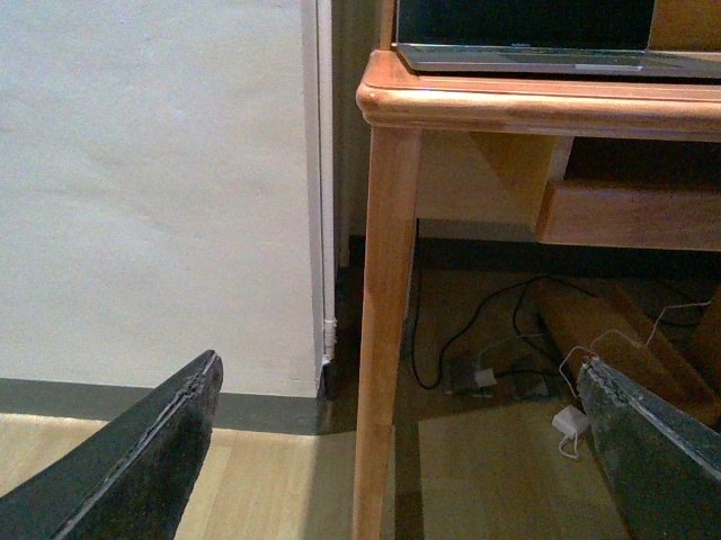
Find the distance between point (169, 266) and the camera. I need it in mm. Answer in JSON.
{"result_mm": 732}
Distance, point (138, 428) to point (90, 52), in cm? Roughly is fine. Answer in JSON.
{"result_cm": 66}
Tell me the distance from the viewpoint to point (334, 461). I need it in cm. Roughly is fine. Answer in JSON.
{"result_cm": 89}
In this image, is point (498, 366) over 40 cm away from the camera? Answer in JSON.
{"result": true}
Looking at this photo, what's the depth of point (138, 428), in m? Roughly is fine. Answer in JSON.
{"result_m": 0.07}
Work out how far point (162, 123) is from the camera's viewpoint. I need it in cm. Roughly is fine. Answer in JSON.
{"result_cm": 61}
